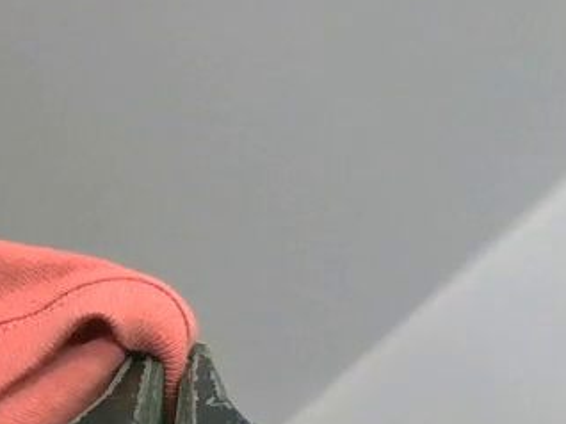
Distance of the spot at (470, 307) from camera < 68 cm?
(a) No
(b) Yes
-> a
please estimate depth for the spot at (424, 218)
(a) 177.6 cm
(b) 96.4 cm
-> b
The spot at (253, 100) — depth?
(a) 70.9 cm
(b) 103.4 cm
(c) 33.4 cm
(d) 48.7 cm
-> a
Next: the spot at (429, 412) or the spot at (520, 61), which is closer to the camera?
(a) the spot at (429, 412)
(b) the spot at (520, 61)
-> b
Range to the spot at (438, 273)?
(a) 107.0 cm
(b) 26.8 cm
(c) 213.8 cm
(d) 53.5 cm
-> a
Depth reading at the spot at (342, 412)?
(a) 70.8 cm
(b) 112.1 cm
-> b
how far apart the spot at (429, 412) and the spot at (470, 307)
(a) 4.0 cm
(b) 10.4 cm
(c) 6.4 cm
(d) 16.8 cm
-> d
